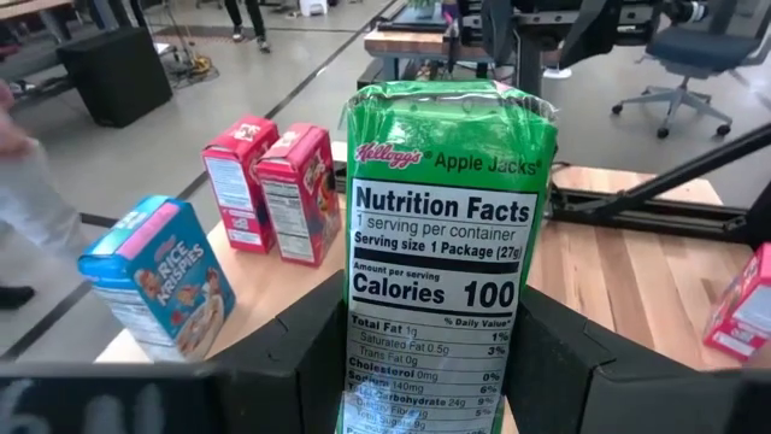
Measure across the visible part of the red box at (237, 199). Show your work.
Actual size ≈ 13.5 cm
Edges: (236, 248), (241, 119)
Size in the image = √((241 - 236)² + (248 - 119)²) = 129 px
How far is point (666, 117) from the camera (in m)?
2.57
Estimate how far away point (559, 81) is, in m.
3.26
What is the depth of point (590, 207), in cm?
64.9
